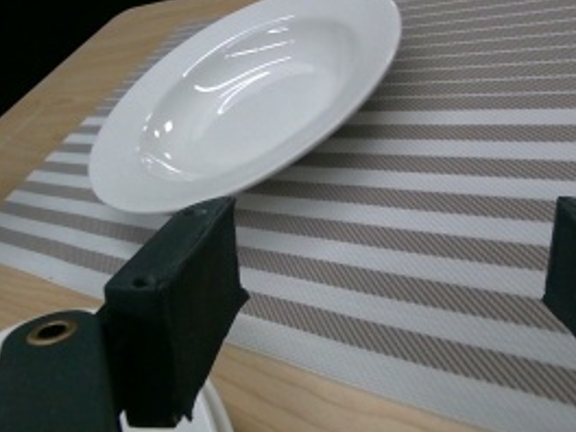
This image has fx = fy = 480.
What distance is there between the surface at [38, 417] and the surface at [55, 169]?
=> 0.410 meters
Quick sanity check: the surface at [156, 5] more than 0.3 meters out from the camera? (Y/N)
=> Y
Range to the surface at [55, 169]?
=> 0.425 meters
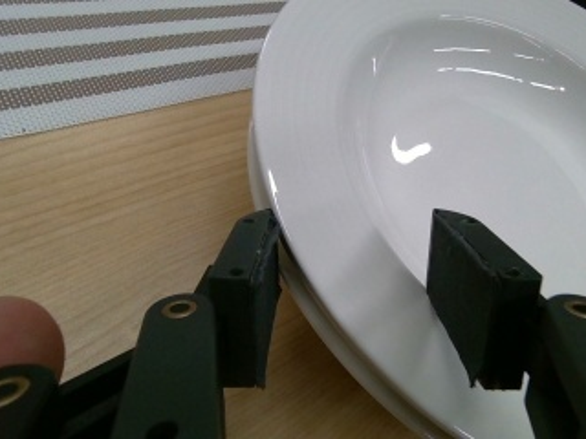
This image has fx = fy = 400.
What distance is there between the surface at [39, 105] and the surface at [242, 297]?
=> 0.146 meters
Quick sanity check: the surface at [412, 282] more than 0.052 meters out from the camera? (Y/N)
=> Y
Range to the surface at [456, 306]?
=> 0.079 meters
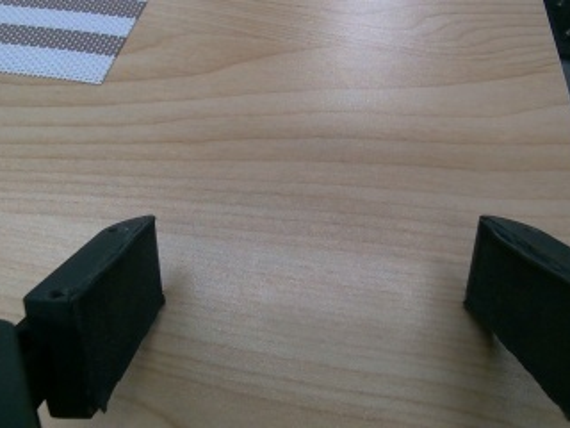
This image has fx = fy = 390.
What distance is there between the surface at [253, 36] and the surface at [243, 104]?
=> 0.036 meters
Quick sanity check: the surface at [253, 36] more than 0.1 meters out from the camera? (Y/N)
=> Y
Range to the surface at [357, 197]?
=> 0.117 meters
